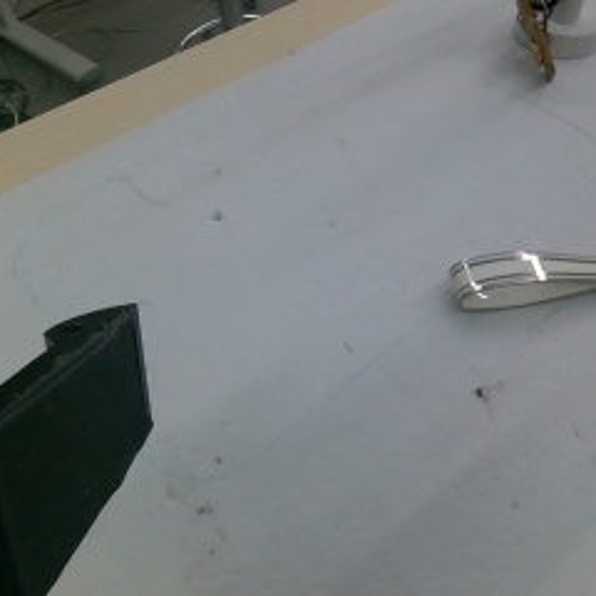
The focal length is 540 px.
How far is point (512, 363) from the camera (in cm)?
22.7
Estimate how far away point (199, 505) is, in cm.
19.7
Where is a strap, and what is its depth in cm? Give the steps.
Location: (530, 274)
Opposite edges: (548, 255), (554, 299)
Size in the image = √((554 − 548)² + (299 − 255)²) = 44 px
True size ≈ 2.0 cm
Distance from the camera = focal length × true size ÷ size in the image = 540 × 2.0 ÷ 44 = 24.5 cm
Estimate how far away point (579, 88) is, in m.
0.33
